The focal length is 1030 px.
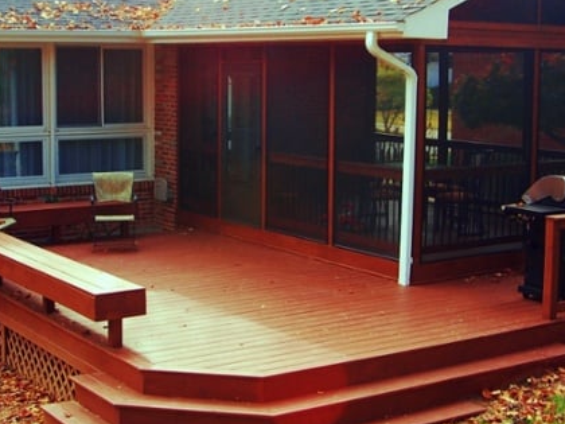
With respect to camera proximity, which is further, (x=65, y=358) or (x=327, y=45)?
(x=327, y=45)

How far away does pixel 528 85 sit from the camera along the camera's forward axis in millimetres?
10942

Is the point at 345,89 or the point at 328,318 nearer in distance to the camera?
the point at 328,318

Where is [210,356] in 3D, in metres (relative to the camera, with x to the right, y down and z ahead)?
(-0.54, 1.08, 7.79)

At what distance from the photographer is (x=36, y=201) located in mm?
13240

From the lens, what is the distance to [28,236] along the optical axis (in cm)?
1301

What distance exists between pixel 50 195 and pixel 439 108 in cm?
519

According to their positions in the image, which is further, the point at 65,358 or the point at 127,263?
the point at 127,263

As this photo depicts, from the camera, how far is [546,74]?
1103 centimetres

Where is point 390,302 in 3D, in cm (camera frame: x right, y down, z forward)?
(99, 82, 942)

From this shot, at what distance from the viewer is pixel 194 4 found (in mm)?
13588

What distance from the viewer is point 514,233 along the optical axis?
36.4 feet

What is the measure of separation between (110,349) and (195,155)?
5.78 meters

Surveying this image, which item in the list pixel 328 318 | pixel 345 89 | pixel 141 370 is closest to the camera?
pixel 141 370

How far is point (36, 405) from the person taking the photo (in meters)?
8.78

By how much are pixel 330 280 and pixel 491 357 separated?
7.89 ft

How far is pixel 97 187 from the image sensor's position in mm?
12798

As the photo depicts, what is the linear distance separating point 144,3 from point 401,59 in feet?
18.1

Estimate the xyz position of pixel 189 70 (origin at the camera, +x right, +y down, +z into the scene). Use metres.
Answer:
(-1.21, -1.84, 13.48)

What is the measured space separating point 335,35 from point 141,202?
5.05m

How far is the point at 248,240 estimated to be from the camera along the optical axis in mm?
12516

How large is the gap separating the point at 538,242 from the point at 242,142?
4.44m

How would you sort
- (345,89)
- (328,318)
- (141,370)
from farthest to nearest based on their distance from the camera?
(345,89) > (328,318) > (141,370)
